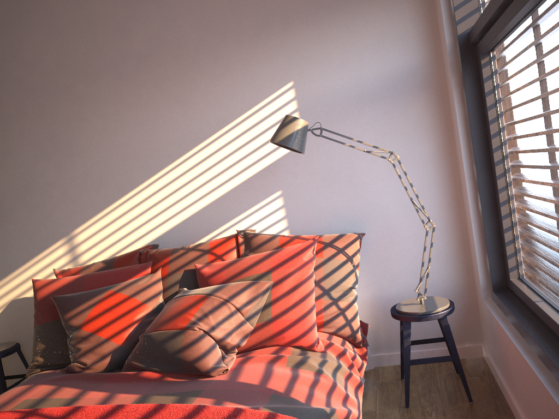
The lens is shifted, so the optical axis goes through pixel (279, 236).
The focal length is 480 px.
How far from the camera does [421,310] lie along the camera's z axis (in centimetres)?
250

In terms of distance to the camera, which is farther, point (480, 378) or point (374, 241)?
point (374, 241)

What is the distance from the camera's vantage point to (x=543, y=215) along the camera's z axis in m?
1.99

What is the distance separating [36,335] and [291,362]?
156 centimetres

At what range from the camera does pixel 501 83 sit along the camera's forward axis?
230cm

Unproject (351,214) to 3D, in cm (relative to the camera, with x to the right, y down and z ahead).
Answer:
(45, -14, 301)

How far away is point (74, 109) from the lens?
329 centimetres

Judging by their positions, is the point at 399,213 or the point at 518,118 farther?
the point at 399,213

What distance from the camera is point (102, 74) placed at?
3.21 meters

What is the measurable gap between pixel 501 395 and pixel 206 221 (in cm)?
200

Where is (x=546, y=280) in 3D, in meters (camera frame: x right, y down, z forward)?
(1.15, 0.19, 2.08)

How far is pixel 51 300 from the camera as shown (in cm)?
282

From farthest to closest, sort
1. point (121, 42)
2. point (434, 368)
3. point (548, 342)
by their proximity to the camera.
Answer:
point (121, 42) → point (434, 368) → point (548, 342)

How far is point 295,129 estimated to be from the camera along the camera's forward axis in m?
2.42

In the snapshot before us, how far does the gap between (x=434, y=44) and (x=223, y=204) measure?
1.59 metres

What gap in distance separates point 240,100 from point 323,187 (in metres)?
0.76

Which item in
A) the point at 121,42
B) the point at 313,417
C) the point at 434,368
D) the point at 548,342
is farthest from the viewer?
the point at 121,42

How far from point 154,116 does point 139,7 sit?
0.68 metres

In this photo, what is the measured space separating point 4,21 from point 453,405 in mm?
3707

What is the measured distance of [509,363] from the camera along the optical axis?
7.47 ft

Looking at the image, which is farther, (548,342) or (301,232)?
(301,232)

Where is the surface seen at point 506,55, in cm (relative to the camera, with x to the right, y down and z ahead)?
(100, -80, 214)

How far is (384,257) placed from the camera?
9.87ft
